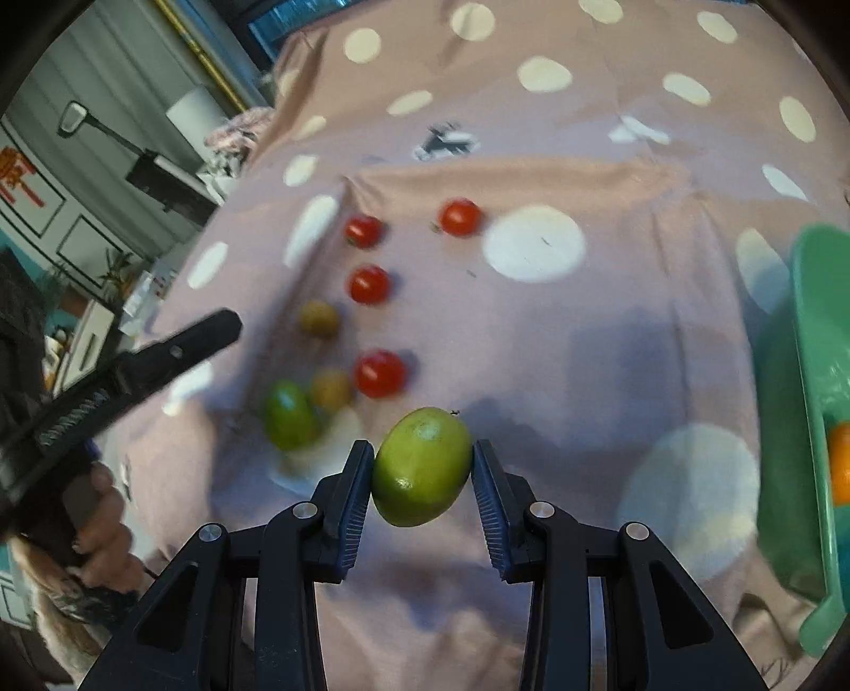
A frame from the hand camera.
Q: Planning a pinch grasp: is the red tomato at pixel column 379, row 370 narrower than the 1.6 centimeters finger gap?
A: no
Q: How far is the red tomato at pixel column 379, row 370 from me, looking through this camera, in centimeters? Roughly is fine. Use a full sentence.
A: The distance from the camera to the red tomato at pixel column 379, row 370 is 17 centimeters.
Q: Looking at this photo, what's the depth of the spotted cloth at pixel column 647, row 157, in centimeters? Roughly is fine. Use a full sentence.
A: In camera coordinates, the spotted cloth at pixel column 647, row 157 has a depth of 16 centimeters.
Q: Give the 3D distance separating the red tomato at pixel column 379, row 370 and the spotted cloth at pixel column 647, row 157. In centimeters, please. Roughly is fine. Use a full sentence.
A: The straight-line distance between the red tomato at pixel column 379, row 370 and the spotted cloth at pixel column 647, row 157 is 24 centimeters.
